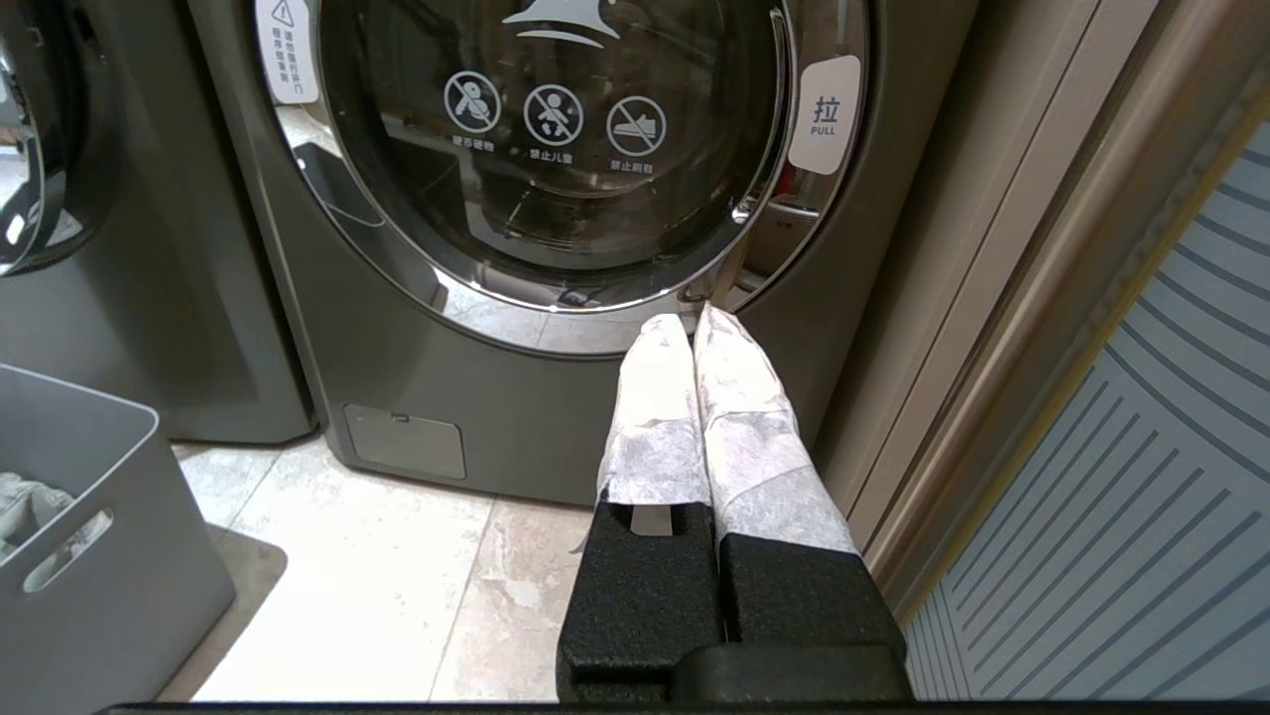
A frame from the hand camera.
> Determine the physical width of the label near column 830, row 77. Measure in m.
0.052 m
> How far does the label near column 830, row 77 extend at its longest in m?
0.096 m
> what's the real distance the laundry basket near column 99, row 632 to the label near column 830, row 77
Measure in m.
0.823 m
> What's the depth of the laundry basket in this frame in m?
0.581 m
